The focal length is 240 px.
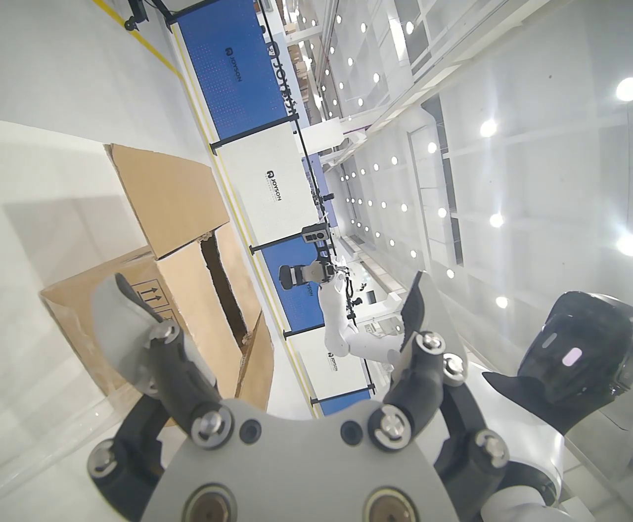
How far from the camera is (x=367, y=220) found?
7.461 metres

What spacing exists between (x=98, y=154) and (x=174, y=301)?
13.80 inches

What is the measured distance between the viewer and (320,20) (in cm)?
555.4

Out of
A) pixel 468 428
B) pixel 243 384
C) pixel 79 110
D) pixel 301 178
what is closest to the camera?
pixel 468 428

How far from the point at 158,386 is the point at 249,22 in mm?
3679

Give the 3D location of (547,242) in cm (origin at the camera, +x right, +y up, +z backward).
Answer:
(369.9, 33.8, -335.5)

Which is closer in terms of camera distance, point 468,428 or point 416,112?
point 468,428

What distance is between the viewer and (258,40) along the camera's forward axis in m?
2.518

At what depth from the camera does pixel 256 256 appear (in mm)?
3371

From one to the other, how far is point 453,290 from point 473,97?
12.808 feet

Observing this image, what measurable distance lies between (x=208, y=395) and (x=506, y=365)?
20.825 feet

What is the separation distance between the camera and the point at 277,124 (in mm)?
2779

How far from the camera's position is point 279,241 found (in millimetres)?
3271

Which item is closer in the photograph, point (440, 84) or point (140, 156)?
point (140, 156)

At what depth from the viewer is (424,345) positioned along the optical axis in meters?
0.080

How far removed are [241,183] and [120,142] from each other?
1.747 meters

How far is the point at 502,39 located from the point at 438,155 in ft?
6.758

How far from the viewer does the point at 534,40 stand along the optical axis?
103.57 inches

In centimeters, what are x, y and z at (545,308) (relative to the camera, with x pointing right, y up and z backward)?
(395.0, -69.8, -361.0)

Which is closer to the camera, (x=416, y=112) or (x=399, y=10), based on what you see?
(x=399, y=10)

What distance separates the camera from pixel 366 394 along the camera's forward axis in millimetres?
3928

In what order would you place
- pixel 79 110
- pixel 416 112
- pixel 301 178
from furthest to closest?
pixel 416 112
pixel 301 178
pixel 79 110

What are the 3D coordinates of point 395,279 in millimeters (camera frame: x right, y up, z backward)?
(2880, -442, -7288)
